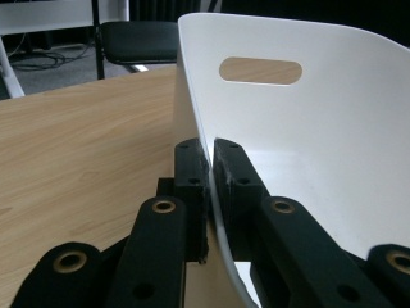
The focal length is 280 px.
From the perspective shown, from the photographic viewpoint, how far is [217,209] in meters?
0.084

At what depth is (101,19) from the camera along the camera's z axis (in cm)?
166.2

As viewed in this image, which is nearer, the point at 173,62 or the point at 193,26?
the point at 193,26

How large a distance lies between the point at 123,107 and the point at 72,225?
19.7cm

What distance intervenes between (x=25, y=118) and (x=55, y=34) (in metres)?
1.955

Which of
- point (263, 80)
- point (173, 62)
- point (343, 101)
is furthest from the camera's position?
point (173, 62)

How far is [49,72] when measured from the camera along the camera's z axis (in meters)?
1.665

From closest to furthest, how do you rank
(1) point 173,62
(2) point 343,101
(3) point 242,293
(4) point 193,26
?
(3) point 242,293
(4) point 193,26
(2) point 343,101
(1) point 173,62

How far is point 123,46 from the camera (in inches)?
39.08

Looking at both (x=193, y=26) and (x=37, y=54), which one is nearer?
(x=193, y=26)

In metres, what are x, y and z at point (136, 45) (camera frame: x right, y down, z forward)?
(-0.257, -0.405, 1.016)

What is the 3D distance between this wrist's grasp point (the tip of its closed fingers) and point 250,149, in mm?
219

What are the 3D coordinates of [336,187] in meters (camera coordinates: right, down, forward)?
(0.131, 0.034, 0.291)

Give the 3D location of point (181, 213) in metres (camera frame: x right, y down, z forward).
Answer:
(-0.006, 0.015, 0.070)

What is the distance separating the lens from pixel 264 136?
0.324m

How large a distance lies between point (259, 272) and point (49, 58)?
2140 mm

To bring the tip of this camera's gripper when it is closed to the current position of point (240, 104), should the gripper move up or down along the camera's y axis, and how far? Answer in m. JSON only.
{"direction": "up", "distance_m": 0.059}

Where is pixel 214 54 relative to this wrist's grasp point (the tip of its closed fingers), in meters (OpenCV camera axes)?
(0.008, -0.101, 0.152)

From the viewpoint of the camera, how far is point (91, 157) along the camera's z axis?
11.62 inches

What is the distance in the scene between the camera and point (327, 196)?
29.0 centimetres

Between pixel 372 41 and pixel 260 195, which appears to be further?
pixel 372 41

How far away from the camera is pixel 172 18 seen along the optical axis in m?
2.276

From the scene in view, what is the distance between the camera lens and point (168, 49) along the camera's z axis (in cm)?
103.2

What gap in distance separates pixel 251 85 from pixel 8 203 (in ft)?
0.849

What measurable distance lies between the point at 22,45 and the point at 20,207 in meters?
1.992

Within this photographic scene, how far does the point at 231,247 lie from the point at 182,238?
0.023 m

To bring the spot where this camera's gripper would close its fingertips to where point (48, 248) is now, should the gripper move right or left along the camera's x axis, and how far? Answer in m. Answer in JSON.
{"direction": "left", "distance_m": 0.125}
